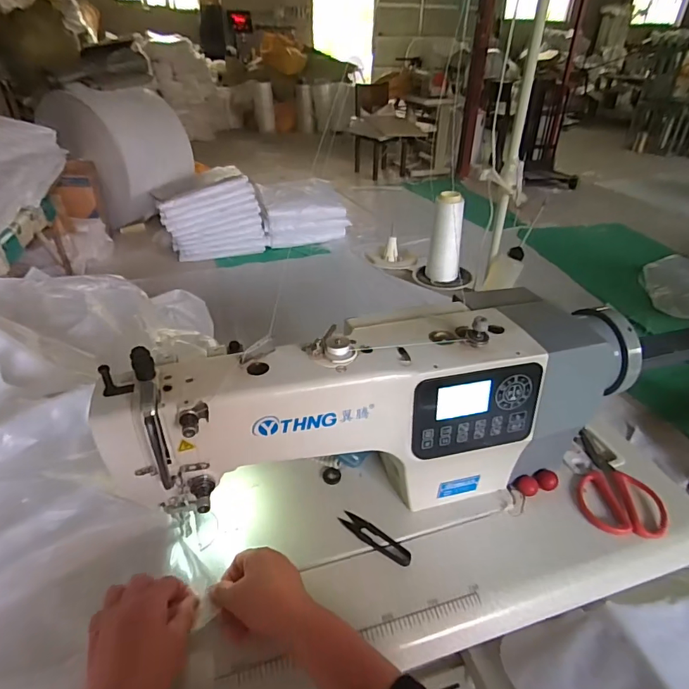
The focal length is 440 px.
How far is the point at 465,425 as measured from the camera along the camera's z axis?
19.50 inches

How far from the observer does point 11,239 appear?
6.474ft

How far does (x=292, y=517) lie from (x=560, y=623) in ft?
1.85

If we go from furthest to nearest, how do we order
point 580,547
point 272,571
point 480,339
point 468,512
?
point 468,512, point 580,547, point 480,339, point 272,571

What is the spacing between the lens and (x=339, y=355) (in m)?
0.46

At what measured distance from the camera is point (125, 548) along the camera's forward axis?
52.2 cm

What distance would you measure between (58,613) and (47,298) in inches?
45.23

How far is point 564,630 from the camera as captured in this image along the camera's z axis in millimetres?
780

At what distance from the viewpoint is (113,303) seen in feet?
4.58

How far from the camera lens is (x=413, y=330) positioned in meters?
0.52

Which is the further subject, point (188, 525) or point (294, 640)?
point (188, 525)

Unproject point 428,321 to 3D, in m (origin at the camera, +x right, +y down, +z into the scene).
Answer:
(0.102, -0.028, 0.540)

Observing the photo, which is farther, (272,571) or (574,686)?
(574,686)

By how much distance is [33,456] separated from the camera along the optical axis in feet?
1.80

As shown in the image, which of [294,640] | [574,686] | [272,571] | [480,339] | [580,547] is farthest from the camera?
[574,686]

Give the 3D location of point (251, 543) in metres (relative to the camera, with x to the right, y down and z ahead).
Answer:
(-0.115, 0.245, 0.549)

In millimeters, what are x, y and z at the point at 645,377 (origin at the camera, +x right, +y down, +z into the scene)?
(1285, 139, 1890)

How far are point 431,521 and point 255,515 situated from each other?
0.754ft

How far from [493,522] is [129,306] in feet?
4.08

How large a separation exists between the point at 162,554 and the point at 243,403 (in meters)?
0.25

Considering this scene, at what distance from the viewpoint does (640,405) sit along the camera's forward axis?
5.984ft

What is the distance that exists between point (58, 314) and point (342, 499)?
113.0cm

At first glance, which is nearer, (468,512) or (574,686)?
(468,512)
